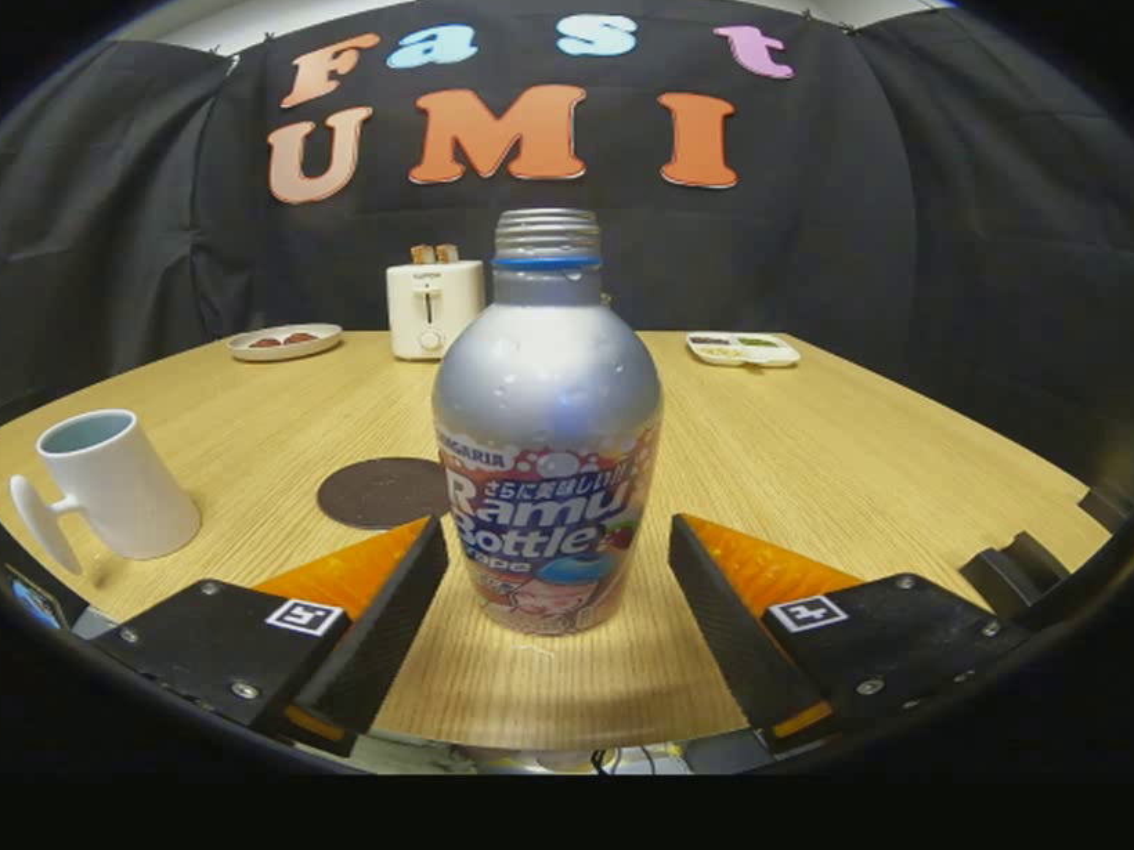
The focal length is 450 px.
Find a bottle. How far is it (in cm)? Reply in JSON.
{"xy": [548, 384], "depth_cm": 10.7}
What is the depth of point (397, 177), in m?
0.781
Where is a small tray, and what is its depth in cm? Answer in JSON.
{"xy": [719, 347], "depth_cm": 55.7}
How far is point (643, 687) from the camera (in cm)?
11.8
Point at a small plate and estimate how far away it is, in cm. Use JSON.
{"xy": [246, 347], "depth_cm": 59.3}
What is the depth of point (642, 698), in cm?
11.2
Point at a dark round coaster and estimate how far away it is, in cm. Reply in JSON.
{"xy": [382, 492], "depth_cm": 25.4}
